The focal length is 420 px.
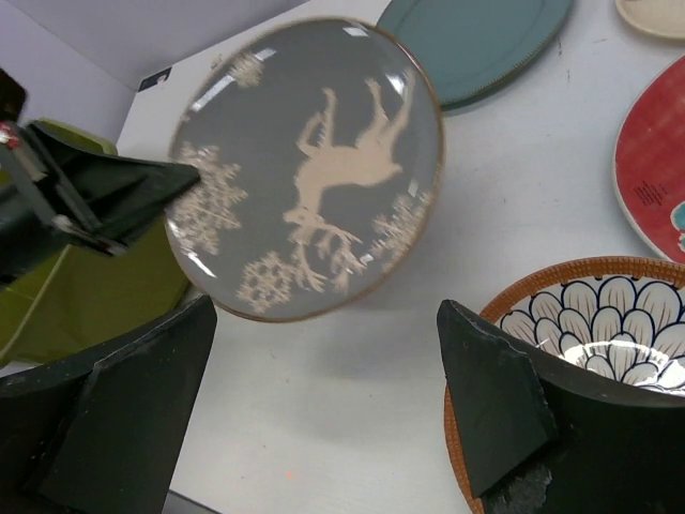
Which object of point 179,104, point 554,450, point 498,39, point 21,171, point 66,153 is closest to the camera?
point 554,450

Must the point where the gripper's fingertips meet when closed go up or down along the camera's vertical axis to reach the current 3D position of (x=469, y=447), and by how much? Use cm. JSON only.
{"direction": "down", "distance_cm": 3.4}

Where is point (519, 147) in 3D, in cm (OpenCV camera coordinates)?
(15.7, -10.3, 37.1)

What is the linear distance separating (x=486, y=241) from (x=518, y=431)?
29.2cm

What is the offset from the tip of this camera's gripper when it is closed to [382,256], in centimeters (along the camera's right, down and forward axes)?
(3.0, -2.1, 10.2)

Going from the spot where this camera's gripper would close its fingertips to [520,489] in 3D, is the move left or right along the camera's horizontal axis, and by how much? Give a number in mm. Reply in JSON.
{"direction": "right", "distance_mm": 42}

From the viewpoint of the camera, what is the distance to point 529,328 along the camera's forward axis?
0.30m

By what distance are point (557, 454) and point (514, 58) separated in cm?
41.0

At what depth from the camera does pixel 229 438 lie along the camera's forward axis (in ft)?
1.43

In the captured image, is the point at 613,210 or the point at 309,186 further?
the point at 613,210

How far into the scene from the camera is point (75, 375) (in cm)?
7.8

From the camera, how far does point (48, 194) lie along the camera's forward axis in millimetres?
281

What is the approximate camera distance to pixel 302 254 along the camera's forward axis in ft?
0.92

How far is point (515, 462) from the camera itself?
8.5 centimetres

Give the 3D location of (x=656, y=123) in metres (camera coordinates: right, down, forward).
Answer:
(0.226, -0.101, 0.298)

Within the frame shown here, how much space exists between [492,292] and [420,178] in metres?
0.14

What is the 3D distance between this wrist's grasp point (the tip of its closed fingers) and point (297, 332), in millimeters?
294

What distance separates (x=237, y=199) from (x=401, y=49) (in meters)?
0.15

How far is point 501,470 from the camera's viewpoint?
9.2 cm

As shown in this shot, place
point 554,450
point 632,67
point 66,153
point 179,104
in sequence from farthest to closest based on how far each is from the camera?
point 179,104
point 632,67
point 66,153
point 554,450

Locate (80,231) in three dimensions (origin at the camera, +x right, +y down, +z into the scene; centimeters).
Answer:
(-17.5, -2.1, 27.8)

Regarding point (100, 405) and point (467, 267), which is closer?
point (100, 405)

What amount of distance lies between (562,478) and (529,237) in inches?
11.80

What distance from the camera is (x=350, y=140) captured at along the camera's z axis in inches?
10.97

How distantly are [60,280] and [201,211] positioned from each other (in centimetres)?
19.8

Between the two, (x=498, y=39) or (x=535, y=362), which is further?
(x=498, y=39)

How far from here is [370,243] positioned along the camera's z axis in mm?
258
